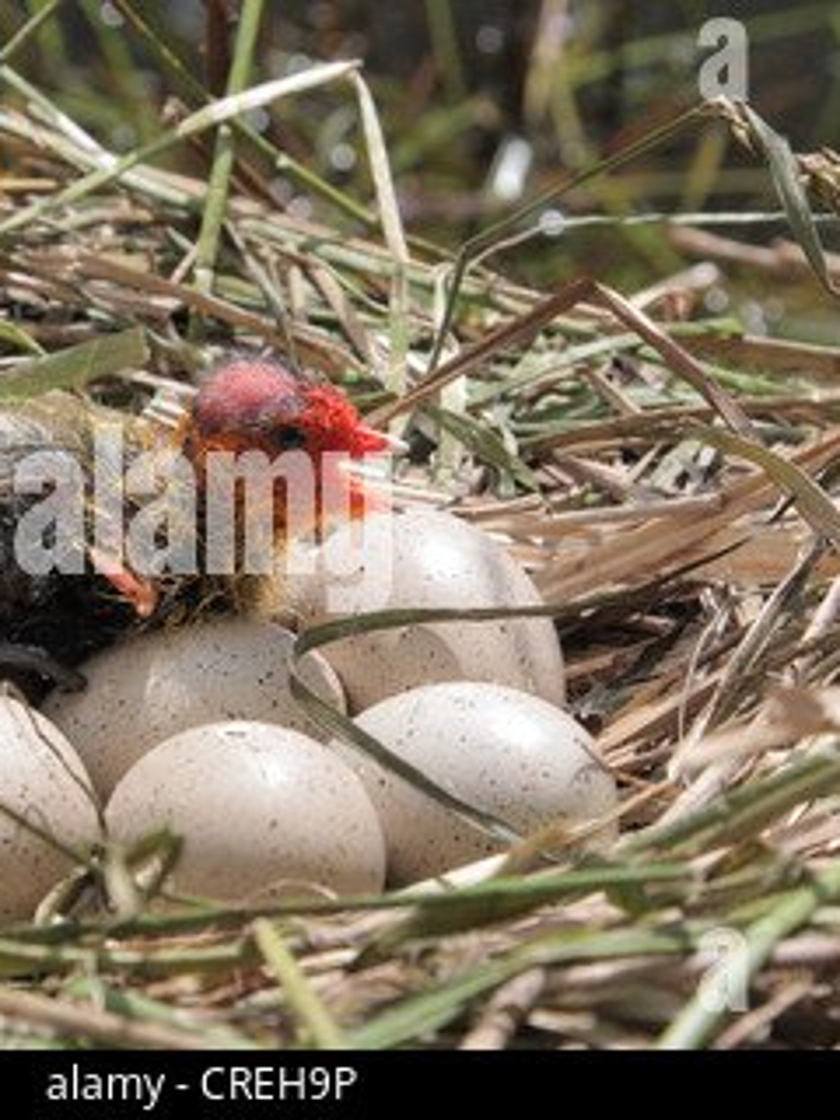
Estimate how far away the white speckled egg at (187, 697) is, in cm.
110.0
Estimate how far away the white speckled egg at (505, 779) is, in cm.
107.7
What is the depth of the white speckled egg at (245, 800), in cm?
106.1
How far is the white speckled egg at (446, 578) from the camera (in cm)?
111.2
